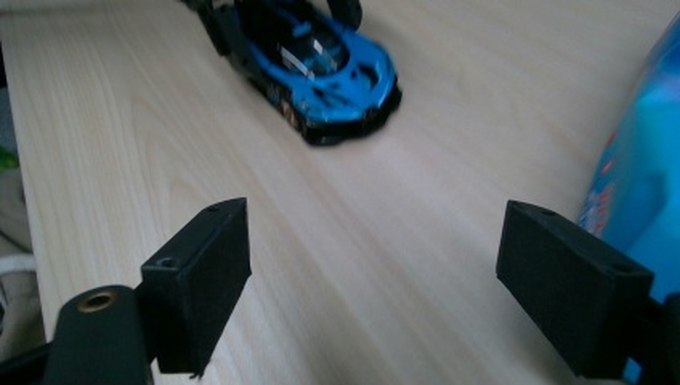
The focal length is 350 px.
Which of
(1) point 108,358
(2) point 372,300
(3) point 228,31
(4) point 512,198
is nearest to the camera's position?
(1) point 108,358

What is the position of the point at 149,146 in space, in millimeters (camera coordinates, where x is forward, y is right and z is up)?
(197, -107, 26)

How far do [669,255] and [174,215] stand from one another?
183 millimetres

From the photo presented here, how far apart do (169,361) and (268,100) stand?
170 mm

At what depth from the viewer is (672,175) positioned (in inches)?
3.72

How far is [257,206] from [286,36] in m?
0.104

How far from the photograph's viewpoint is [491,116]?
0.642 feet

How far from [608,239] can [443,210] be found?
0.210ft

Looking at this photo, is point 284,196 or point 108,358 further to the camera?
point 284,196

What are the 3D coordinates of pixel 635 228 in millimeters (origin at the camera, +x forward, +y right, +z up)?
(99, 85, -10)

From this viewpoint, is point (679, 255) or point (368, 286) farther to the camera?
point (368, 286)

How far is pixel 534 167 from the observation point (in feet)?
0.569

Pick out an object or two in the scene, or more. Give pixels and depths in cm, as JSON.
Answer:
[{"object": "car", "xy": [321, 72], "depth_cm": 19.0}]

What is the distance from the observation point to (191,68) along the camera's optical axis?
239mm

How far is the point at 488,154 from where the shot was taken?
180 mm

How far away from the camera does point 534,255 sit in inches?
3.18

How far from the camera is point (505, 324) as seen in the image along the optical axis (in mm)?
131

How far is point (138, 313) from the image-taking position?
0.189 ft
